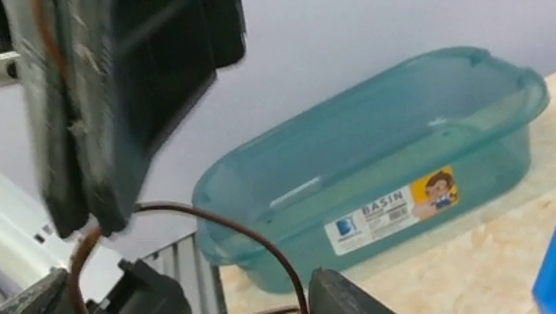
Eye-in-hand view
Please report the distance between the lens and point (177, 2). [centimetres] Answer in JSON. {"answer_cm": 15.4}
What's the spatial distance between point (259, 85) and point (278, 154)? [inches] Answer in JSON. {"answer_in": 3.5}
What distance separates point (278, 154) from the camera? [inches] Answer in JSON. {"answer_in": 29.5}
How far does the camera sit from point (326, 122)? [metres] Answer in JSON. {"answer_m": 0.746}
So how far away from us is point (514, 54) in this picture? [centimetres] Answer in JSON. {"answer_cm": 78.2}
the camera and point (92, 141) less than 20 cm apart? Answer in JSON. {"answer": true}
